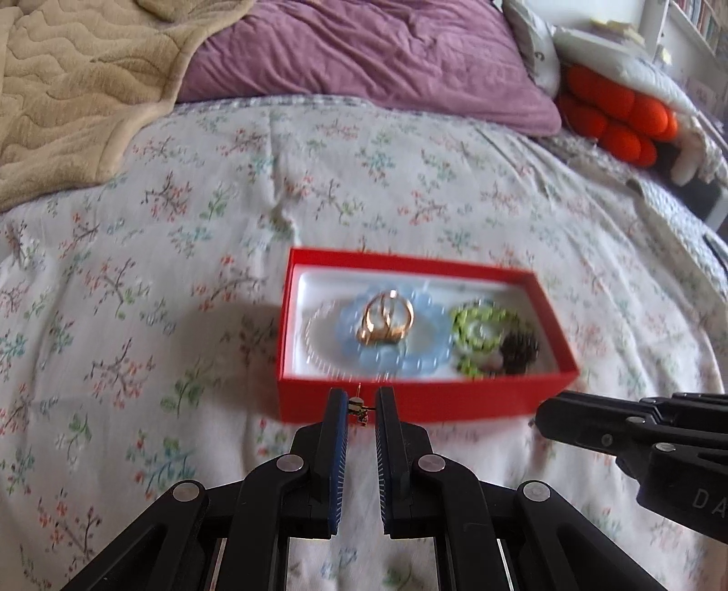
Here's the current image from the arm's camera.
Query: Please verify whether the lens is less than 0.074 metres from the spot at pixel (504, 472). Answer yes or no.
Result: No.
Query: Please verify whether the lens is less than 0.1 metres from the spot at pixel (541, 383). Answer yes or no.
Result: No.
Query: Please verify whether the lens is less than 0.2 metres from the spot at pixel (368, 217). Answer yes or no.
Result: No.
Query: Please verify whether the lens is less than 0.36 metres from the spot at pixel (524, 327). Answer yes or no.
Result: Yes.
